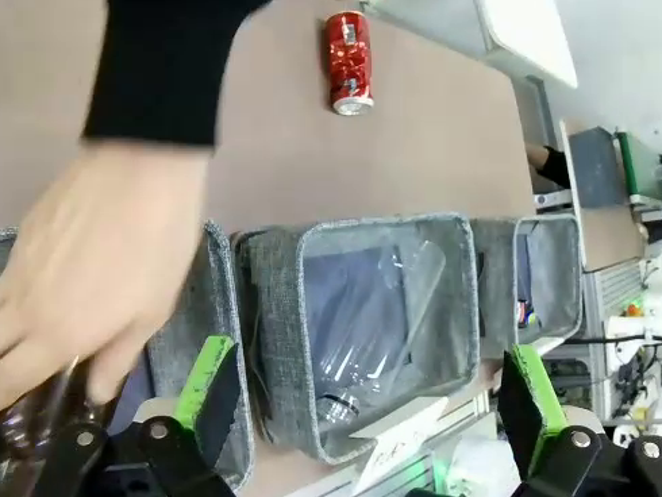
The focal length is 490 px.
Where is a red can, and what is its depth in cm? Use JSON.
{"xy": [347, 35], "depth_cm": 58.5}
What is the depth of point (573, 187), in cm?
167.1
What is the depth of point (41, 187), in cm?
36.0
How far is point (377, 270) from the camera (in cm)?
60.5
